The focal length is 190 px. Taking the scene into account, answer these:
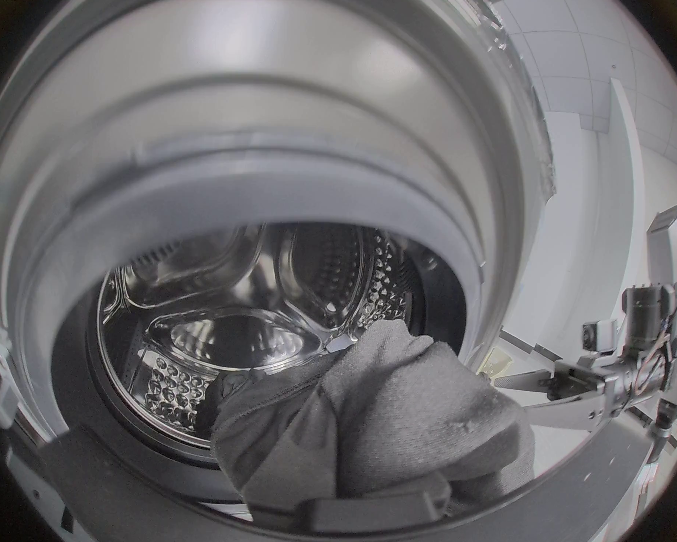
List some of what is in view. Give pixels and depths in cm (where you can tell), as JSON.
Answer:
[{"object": "grey garment", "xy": [402, 419]}, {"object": "steel drum", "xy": [239, 338], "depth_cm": 38.0}]

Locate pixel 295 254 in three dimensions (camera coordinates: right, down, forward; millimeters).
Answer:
(-80, -30, 355)

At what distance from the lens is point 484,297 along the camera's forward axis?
0.14 metres

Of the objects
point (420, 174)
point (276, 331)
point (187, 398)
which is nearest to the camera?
point (420, 174)

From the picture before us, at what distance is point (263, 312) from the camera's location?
357 mm

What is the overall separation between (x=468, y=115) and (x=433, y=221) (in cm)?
6.1

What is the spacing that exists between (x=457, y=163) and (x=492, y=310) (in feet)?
0.54

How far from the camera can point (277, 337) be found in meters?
0.42

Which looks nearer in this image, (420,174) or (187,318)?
(420,174)

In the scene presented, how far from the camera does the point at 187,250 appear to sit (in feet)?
0.86

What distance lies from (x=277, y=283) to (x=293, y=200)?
1.069 ft

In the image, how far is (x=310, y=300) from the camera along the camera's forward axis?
1.325 ft

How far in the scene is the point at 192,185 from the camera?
0.03 m

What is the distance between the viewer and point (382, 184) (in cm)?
5.2

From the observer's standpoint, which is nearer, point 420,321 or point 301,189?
point 301,189

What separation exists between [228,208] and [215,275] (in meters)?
0.31

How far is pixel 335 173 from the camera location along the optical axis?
1.75 inches

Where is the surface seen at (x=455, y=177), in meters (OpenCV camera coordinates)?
(0.055, -0.045, 0.077)
